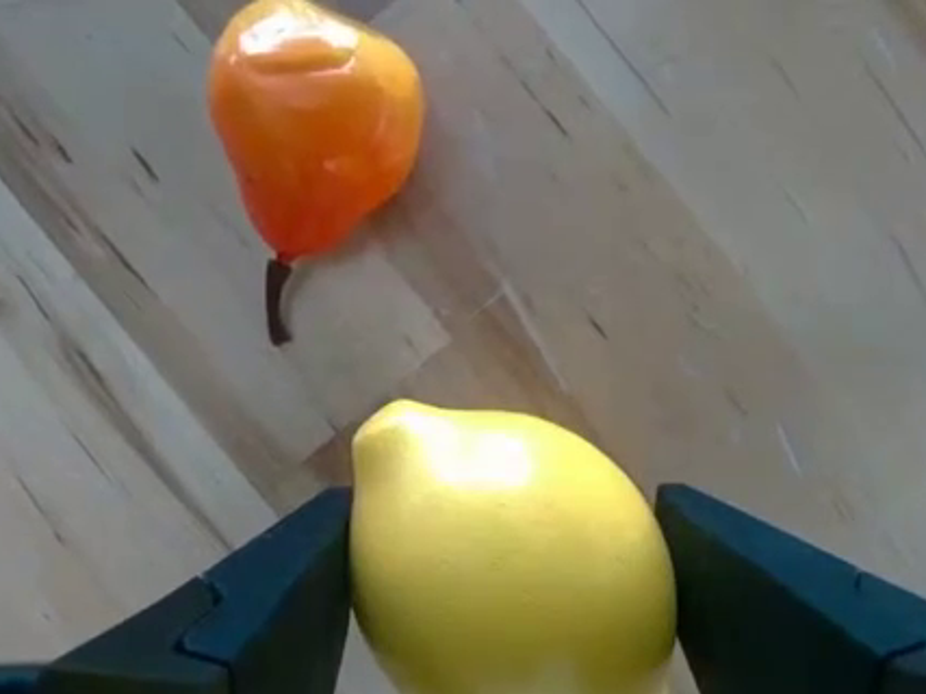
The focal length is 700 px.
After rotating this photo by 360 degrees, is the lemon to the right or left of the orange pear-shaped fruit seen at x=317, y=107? right
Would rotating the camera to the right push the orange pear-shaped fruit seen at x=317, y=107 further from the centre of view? yes
